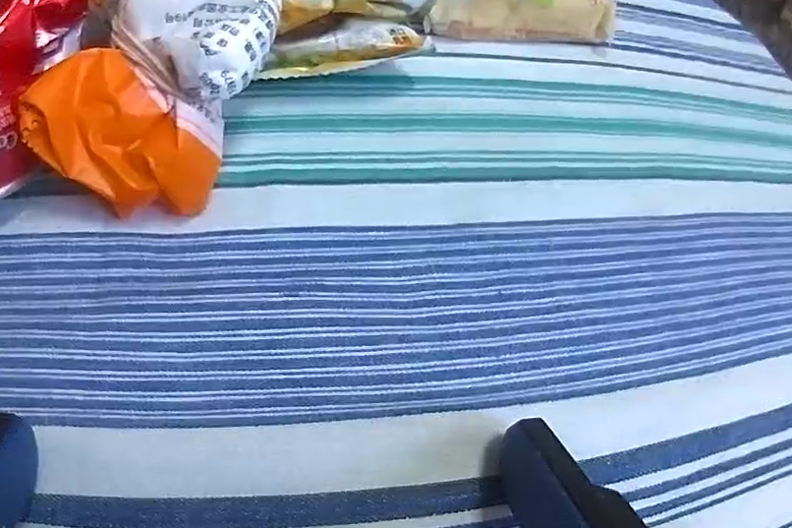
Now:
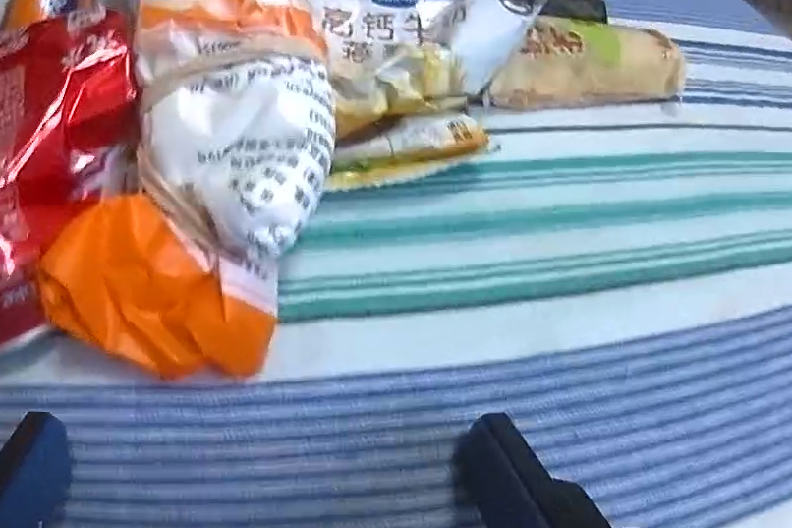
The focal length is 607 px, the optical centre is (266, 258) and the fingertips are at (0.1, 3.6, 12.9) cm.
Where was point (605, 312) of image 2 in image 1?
[529, 196]
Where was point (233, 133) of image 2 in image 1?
[197, 0]
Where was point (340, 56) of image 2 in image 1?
out of view
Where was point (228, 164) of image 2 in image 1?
[191, 23]
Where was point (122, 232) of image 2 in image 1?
[95, 74]
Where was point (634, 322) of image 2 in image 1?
[557, 207]
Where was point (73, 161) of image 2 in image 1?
[37, 37]
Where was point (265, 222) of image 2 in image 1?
[219, 65]
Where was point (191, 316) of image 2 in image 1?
[149, 147]
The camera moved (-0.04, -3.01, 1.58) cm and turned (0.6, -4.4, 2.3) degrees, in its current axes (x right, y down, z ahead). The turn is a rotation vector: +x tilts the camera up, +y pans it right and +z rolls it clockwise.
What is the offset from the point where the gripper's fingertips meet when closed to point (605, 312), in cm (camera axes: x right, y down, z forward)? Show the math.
In image 1: (529, 196)
Lens distortion: too large to triangulate
Estimated depth ≈ 12.6 cm
Right of the camera ≈ 7.9 cm
Down from the camera ≈ 1.3 cm
Offset = (right, down, depth) − fingertips = (7.9, 1.3, 12.6) − (0.1, 3.6, 12.9) = (7.8, -2.3, -0.3) cm
Would closing now pinch that exact spot? no
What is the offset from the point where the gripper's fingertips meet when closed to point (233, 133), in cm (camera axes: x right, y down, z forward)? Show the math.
In image 1: (197, 0)
Lens distortion: too large to triangulate
Estimated depth ≈ 11.2 cm
Right of the camera = (x − centre x) × depth ÷ focal length = (233 − 266) × 11.2 ÷ 607 = -0.6 cm
Down from the camera = (y − centre y) × depth ÷ focal length = (133 − 258) × 11.2 ÷ 607 = -2.3 cm
Offset = (right, down, depth) − fingertips = (-0.6, -2.3, 11.2) − (0.1, 3.6, 12.9) = (-0.7, -5.9, -1.7) cm
Would closing now pinch that exact spot? no
